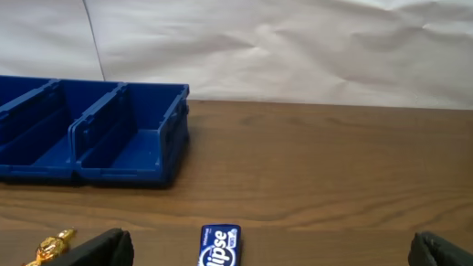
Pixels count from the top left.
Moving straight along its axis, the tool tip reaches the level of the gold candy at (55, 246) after 11.8 cm.
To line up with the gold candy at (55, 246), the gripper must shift left.
